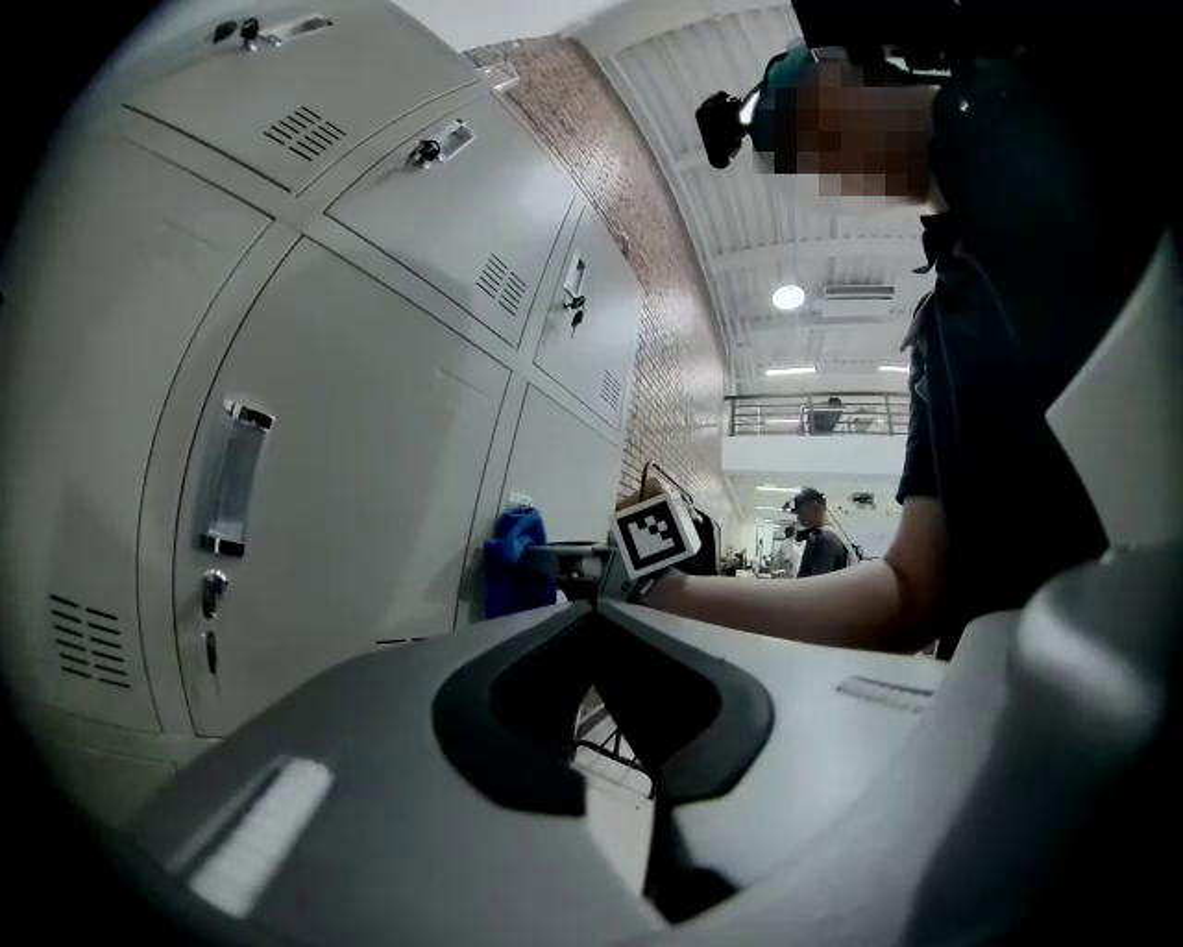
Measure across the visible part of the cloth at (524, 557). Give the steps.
Real size ≈ 7.3 cm
Edge pixels: (483, 563), (548, 554)
Size in the image = √((548 - 483)² + (563 - 554)²) = 66 px
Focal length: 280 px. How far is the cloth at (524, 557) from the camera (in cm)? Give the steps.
Distance = focal length · real size / size in the image = 280 · 7.3 / 66 = 31.0 cm
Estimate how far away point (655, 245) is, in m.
2.16
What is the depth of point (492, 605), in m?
0.29
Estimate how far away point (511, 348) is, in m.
0.33
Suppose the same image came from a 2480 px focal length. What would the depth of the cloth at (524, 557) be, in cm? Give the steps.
Distance = focal length · real size / size in the image = 2480 · 7.3 / 66 = 274.3 cm
